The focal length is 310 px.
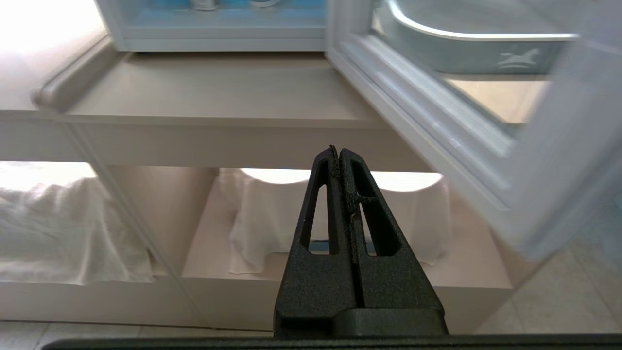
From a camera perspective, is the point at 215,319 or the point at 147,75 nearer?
the point at 147,75

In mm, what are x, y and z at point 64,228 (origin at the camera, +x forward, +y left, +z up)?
(769, 604, -126)

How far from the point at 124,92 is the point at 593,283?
1623 millimetres

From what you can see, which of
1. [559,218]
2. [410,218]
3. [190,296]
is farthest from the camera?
[190,296]

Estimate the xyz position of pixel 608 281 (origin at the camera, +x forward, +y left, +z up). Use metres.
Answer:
(1.210, -1.129, -0.403)

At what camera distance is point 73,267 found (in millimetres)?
794

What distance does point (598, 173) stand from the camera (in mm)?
177

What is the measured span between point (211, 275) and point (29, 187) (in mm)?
479

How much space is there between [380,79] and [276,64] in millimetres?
205

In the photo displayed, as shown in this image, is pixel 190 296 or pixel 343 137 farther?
pixel 190 296

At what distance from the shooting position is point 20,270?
80.3cm

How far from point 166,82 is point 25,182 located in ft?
1.900

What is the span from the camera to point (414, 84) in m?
0.324

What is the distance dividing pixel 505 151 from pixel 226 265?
72.0cm

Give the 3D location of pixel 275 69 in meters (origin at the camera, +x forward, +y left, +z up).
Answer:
(0.492, 0.058, 0.166)

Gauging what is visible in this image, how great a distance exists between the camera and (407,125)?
0.326 m

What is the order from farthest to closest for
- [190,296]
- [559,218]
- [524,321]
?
[524,321], [190,296], [559,218]

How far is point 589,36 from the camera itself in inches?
6.50

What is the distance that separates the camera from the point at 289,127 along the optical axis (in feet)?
1.365

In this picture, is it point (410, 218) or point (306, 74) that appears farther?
point (410, 218)

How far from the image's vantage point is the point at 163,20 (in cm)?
50.2

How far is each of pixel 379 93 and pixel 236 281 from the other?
2.048 ft

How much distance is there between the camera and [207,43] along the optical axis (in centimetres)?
50.2
